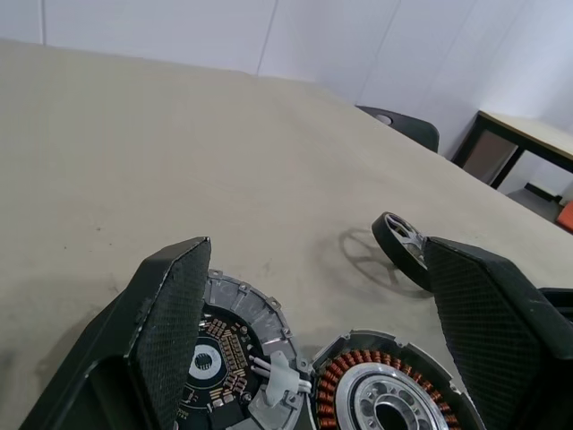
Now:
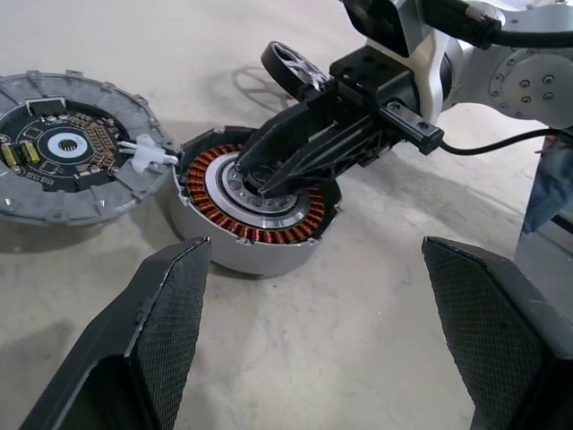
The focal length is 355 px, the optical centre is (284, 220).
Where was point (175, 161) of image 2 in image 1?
[309, 389]
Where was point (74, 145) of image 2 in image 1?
[209, 362]
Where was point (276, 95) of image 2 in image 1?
[383, 265]
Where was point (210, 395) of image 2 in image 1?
out of view
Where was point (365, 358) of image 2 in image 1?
out of view
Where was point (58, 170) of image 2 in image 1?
[193, 398]
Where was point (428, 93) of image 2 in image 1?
out of view
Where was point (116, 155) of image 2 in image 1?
[248, 375]
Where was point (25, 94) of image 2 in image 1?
hidden
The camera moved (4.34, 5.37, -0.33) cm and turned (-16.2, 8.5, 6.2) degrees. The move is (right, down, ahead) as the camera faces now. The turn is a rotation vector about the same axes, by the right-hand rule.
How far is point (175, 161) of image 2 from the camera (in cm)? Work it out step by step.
In image 1: (309, 389)
Lens distortion: small
With the camera's turn undone = (309, 389) rotated by (16.2, -8.5, -6.2) degrees = (268, 277)
Parallax in y = 277 - 161 = 116 px
Pixels from centre = 277 - 220 = 57 px
Depth = (focal length * move down - pixels from centre * move ahead) / parallax = (355 * 5.37 - 57 * (-0.33)) / 116 = (1906.35 - (-18.81)) / 116 = 1925.16 / 116 = 16.6 cm
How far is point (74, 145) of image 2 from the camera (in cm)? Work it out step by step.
In image 1: (209, 362)
Lens distortion: small
With the camera's turn undone = (209, 362) rotated by (16.2, -8.5, -6.2) degrees = (169, 268)
Parallax in y = 268 - 145 = 123 px
Pixels from centre = 268 - 220 = 48 px
Depth = (focal length * move down - pixels from centre * move ahead) / parallax = (355 * 5.37 - 48 * (-0.33)) / 123 = (1906.35 - (-15.84)) / 123 = 1922.19 / 123 = 15.6 cm
